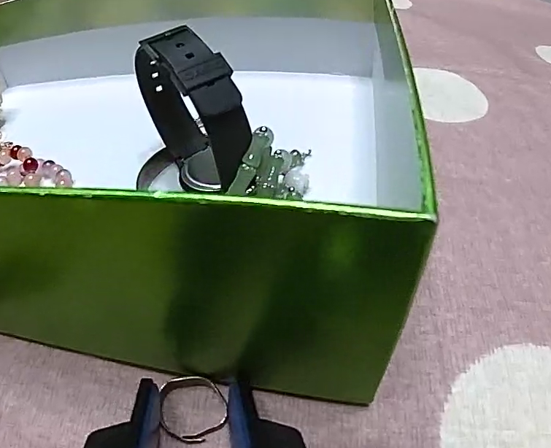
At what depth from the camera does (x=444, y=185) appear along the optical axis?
19.4 centimetres

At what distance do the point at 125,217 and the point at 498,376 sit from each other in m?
0.122

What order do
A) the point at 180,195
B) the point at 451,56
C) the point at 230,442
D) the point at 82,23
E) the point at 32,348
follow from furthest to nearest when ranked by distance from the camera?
the point at 451,56
the point at 82,23
the point at 32,348
the point at 230,442
the point at 180,195

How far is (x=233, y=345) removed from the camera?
109 millimetres

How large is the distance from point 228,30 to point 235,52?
16mm

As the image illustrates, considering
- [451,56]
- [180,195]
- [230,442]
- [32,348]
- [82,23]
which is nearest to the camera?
[180,195]

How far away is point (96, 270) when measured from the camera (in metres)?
0.096

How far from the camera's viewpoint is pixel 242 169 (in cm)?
16.6

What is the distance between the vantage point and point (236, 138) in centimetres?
16.7

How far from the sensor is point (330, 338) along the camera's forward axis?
0.099 metres

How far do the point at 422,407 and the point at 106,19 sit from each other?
0.892 ft

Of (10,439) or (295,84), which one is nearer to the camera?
(10,439)

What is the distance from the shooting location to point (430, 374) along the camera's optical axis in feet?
0.426

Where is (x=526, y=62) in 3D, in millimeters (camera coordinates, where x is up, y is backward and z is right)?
(132, -303, 204)

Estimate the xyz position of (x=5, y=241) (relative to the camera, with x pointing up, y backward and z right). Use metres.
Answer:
(-0.003, -0.094, -0.064)

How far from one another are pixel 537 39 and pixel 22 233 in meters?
0.441

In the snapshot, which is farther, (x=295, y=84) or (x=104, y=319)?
(x=295, y=84)

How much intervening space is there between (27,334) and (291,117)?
0.535 ft

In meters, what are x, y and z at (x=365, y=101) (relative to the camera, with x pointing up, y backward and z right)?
(0.068, -0.240, 0.051)

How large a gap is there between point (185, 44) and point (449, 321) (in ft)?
0.451

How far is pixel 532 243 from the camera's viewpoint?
0.169 meters

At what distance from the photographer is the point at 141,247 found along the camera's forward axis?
0.287 feet

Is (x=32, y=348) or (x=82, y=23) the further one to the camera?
(x=82, y=23)
